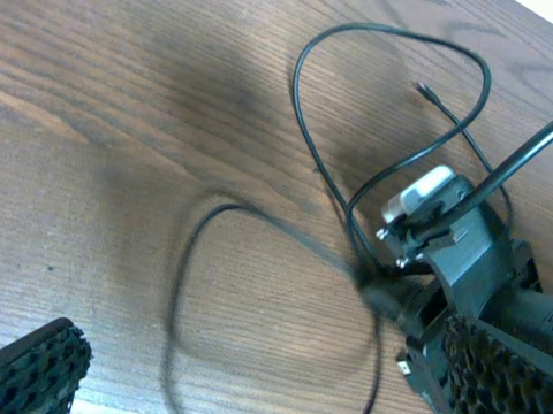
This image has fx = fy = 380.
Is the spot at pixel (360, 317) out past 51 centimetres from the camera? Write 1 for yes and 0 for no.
0

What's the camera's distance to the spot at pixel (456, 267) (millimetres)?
It's about 206 millimetres away.

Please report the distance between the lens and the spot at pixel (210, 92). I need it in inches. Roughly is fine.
Around 11 inches.

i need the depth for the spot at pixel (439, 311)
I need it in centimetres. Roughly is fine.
Somewhere near 22 centimetres.

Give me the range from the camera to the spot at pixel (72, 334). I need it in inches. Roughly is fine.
It's about 4 inches away.

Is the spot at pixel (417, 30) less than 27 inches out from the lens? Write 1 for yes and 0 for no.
1

